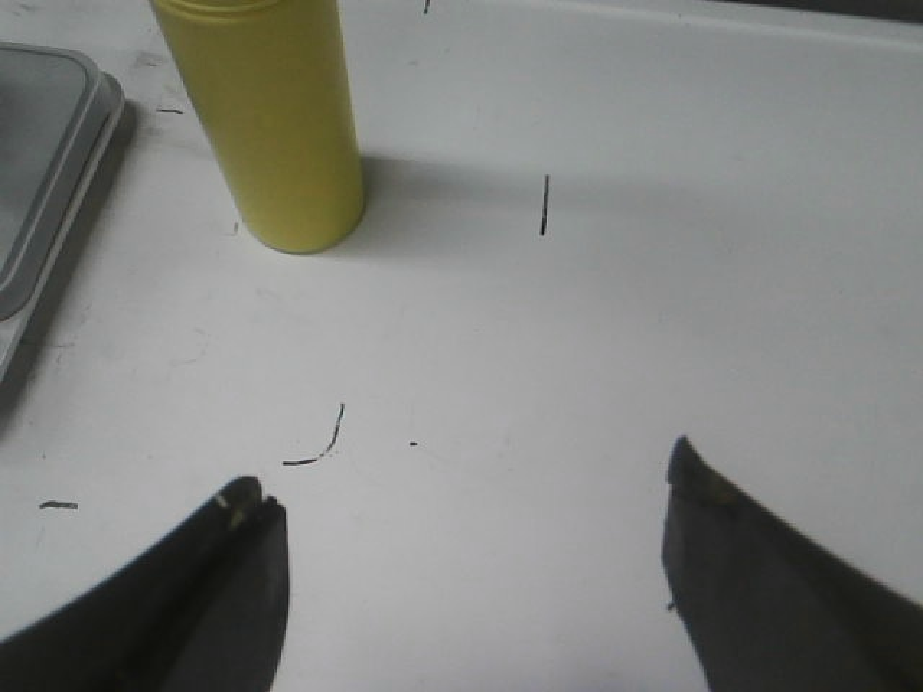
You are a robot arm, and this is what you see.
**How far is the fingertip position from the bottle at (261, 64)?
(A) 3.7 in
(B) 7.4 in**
(B)

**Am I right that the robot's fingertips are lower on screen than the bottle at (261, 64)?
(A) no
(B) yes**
(B)

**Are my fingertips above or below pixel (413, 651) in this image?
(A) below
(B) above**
(B)

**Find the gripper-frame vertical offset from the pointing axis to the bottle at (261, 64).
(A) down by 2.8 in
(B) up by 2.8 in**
(B)

